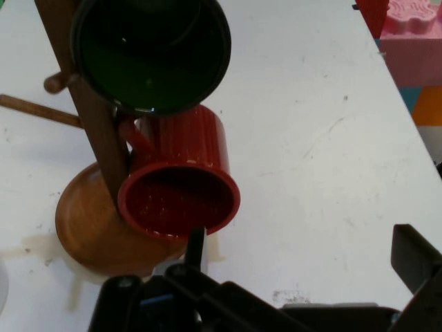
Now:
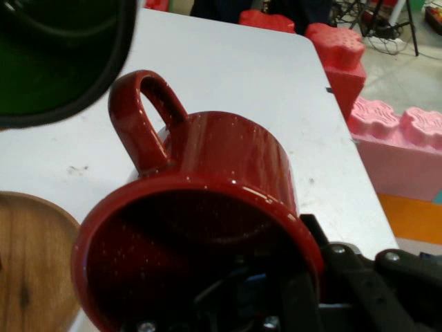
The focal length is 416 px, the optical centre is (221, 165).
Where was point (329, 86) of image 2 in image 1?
[355, 3]
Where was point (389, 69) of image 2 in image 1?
out of view
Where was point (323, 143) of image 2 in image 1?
[353, 62]
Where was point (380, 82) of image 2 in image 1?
out of view
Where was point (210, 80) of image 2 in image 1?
[247, 23]
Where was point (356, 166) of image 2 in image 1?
[384, 77]
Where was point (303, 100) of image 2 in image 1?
[332, 23]
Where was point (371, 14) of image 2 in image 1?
out of view
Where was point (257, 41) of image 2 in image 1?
out of view
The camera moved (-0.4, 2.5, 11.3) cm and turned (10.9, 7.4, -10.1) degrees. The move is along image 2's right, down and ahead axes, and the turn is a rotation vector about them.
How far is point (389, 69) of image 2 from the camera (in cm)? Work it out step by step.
In image 1: out of view, so can't triangulate
Estimated depth ≈ 214.3 cm
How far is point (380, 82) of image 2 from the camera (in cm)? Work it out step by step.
In image 1: out of view, so can't triangulate
Estimated depth ≈ 201.1 cm
